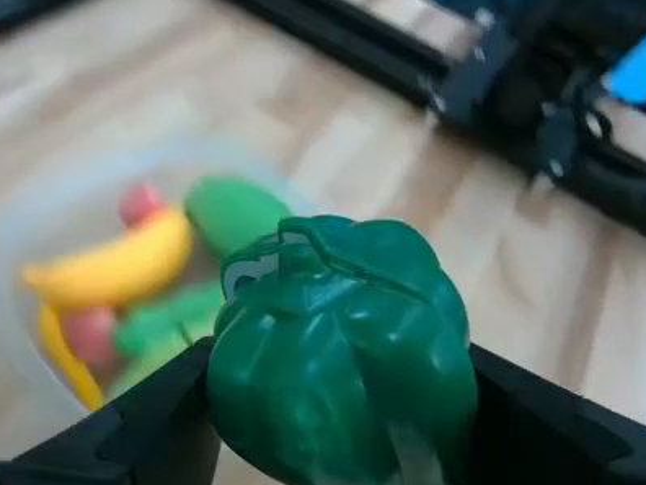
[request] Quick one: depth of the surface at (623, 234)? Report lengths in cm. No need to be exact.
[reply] about 46 centimetres
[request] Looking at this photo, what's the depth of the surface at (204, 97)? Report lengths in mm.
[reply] about 425 millimetres
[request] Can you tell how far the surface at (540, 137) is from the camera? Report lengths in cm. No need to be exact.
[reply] about 47 centimetres
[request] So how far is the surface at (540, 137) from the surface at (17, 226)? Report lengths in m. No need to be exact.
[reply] about 0.41 metres
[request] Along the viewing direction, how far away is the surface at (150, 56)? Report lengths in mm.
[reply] about 439 millimetres
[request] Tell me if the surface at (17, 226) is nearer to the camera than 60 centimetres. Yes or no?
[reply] yes
